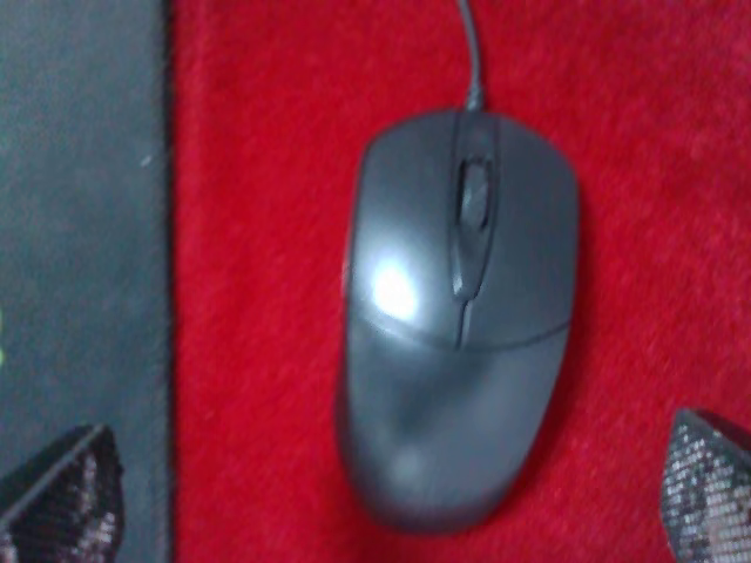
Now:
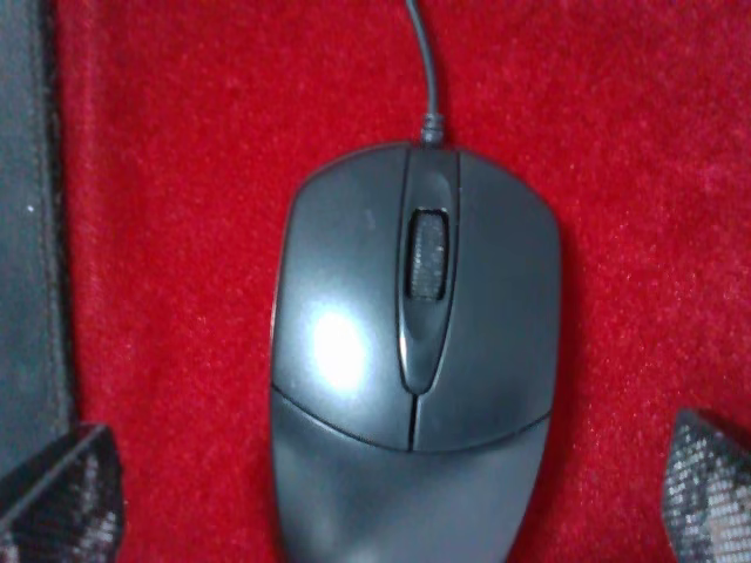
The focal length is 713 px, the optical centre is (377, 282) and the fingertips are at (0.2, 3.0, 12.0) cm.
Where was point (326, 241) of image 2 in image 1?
[393, 183]
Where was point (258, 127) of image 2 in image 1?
[333, 97]
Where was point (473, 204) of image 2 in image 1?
[510, 156]
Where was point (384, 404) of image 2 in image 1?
[439, 309]
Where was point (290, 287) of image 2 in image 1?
[363, 221]
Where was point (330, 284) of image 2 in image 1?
[396, 217]
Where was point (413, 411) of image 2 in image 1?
[461, 315]
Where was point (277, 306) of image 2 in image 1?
[352, 238]
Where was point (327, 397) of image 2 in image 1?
[392, 306]
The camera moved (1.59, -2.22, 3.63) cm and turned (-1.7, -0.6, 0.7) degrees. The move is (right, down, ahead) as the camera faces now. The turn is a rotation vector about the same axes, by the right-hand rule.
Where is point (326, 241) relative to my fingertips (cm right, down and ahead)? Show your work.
In image 1: (393, 183)
Lens distortion: small
Corrected for the turn = (393, 183) rotated by (1.7, 0.6, -0.7) degrees = (399, 161)
Disparity in y = 161 − 241 = -80 px
Pixels from centre = 161 − 282 = -121 px
Depth = (focal length × move down − pixels from centre × move ahead) / disparity = (713 × (-2.22) − (-121) × 3.63) / (-80) = (-1582.86 − (-439.23)) / (-80) = -1143.63 / (-80) = 14.3 cm
Right of the camera = (x − centre x) × depth / focal length = (326 − 377) × 14.3 / 713 = -1.0 cm
Down from the camera = (y − centre y) × depth / focal length = (241 − 282) × 14.3 / 713 = -0.8 cm
From the fingertips = (right, down, depth) − fingertips = (-1.0, -0.8, 14.3) − (0.2, 3.0, 12.0) = (-1.2, -3.8, 2.3) cm
Between the fingers? no
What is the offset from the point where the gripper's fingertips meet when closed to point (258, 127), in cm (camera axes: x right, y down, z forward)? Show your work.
In image 1: (333, 97)
Lens distortion: small
Corrected for the turn = (333, 97) rotated by (1.7, 0.6, -0.7) degrees = (338, 75)
Disparity in x = 338 − 258 = 80 px
Pixels from centre = 338 − 377 = -39 px
Depth = (focal length × move right − pixels from centre × move ahead) / disparity = (713 × 1.59 − (-39) × 3.63) / 80 = (1133.67 − (-141.57)) / 80 = 1275.24 / 80 = 15.9 cm
Right of the camera = (x − centre x) × depth / focal length = (258 − 377) × 15.9 / 713 = -2.7 cm
Down from the camera = (y − centre y) × depth / focal length = (127 − 282) × 15.9 / 713 = -3.5 cm
From the fingertips = (right, down, depth) − fingertips = (-2.7, -3.5, 15.9) − (0.2, 3.0, 12.0) = (-2.9, -6.5, 3.9) cm
Between the fingers? no
